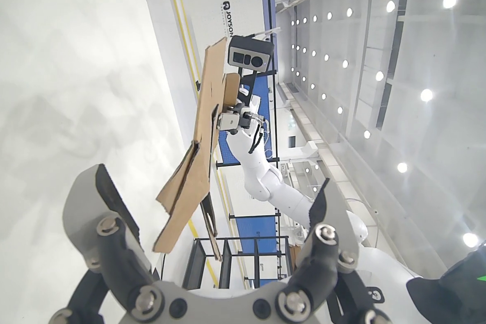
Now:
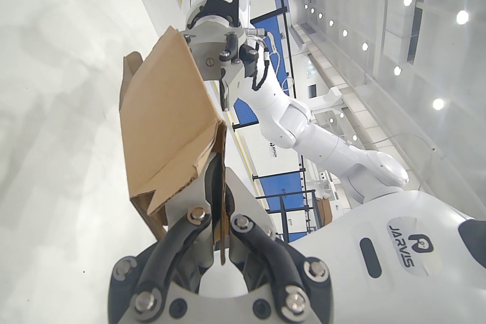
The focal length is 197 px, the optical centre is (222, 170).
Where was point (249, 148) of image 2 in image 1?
[229, 187]
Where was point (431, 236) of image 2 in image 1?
[383, 289]
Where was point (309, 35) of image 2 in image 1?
[293, 93]
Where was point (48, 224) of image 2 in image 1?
[51, 247]
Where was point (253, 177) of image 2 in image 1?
[229, 216]
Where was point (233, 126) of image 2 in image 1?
[216, 165]
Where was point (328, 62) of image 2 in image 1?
[307, 119]
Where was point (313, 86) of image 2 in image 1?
[293, 138]
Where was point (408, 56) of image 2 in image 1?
[377, 123]
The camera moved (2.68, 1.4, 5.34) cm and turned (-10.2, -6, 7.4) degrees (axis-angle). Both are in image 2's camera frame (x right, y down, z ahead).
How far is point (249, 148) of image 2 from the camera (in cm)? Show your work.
Match in image 1: (229, 187)
Lens distortion: small
Corrected for the turn = (229, 187) rotated by (10.2, 6, -7.4) degrees = (250, 149)
Shift in x = 250 - 249 = 1 px, too small to triangulate
Depth ≈ 397.9 cm
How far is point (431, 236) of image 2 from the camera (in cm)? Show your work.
Match in image 1: (383, 289)
Lens distortion: too large to triangulate
Depth ≈ 28.9 cm
